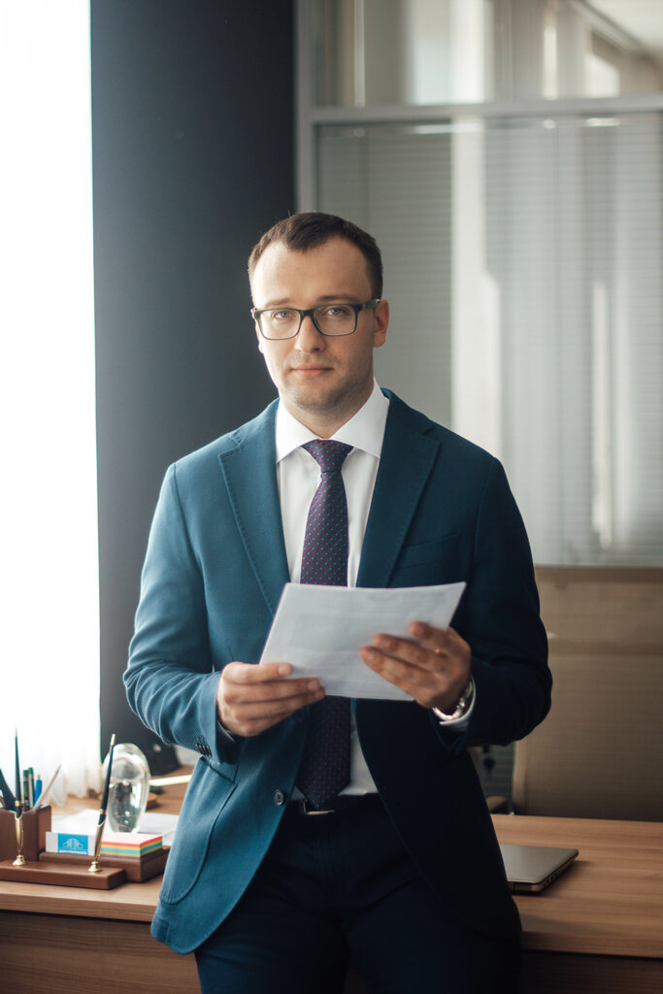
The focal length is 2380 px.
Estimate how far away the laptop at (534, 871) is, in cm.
298.3
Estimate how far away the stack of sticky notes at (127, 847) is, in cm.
300.2
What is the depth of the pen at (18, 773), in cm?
305.2
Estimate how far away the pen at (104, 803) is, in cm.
299.4
